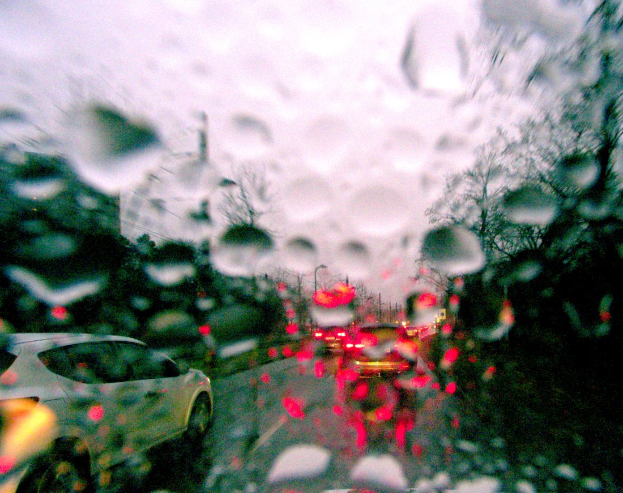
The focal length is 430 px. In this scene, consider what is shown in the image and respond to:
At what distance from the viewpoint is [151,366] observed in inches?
197

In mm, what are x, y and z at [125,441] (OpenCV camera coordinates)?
(-1810, 1907, 4344)

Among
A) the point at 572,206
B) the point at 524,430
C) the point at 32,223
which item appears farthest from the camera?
the point at 32,223

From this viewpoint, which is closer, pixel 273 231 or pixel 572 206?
pixel 572 206

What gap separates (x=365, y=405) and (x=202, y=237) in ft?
27.7

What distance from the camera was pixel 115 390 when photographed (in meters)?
4.40

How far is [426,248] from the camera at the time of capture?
28406 millimetres

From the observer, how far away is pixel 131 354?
15.9 feet

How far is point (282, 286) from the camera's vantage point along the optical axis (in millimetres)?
62256

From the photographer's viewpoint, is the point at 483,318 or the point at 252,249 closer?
the point at 252,249

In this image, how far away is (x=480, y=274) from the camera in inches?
933

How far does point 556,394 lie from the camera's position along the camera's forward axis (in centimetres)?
632

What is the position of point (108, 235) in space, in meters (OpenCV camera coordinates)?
(-4.49, -0.16, 10.85)

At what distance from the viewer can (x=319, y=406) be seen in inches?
372

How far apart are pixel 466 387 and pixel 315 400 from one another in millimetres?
3415

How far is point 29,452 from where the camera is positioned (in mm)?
3255

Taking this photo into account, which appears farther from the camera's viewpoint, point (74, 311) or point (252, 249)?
point (74, 311)

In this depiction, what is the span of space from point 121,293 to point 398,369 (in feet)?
21.7

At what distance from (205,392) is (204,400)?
4.6 inches

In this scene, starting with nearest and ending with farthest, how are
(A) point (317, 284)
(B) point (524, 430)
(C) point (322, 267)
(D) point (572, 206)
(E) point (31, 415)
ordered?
1. (E) point (31, 415)
2. (B) point (524, 430)
3. (D) point (572, 206)
4. (C) point (322, 267)
5. (A) point (317, 284)

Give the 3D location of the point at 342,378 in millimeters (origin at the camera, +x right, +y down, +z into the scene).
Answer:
(740, 2980, 9659)

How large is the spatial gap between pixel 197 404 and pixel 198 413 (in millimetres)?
407

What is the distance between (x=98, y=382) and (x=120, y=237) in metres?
7.38
